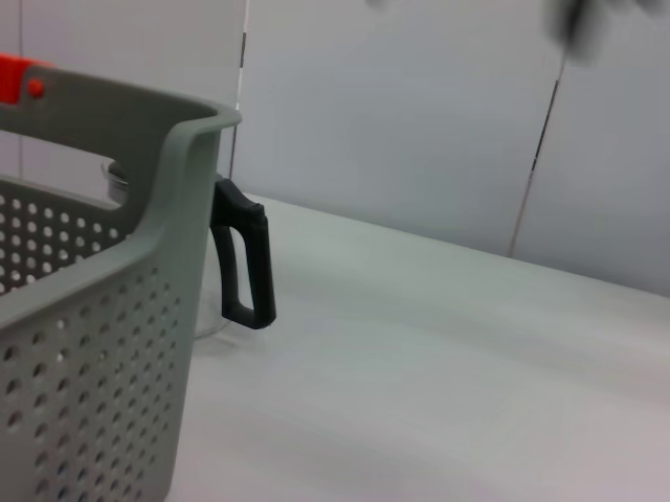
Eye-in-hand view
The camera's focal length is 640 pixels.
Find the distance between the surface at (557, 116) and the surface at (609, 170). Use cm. ~9.1 cm
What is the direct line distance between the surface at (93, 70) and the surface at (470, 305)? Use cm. ~41.6 cm
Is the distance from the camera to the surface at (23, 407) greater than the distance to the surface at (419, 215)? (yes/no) No
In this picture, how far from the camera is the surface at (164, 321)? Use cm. ~25.5 cm
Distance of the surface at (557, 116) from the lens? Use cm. ~76.6 cm
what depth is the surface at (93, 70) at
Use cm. ~57.8 cm
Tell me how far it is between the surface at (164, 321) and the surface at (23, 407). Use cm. ~7.9 cm
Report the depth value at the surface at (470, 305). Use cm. ~63.2 cm
